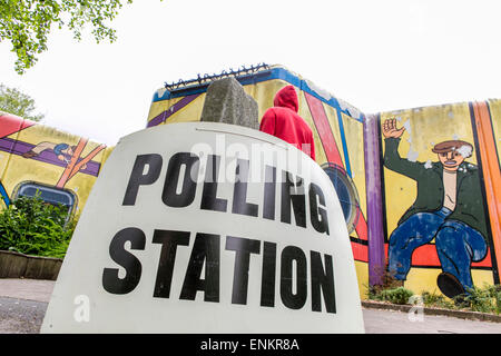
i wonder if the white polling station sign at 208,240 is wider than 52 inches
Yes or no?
no
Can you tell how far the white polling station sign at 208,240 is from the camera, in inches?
approx. 27.2 inches
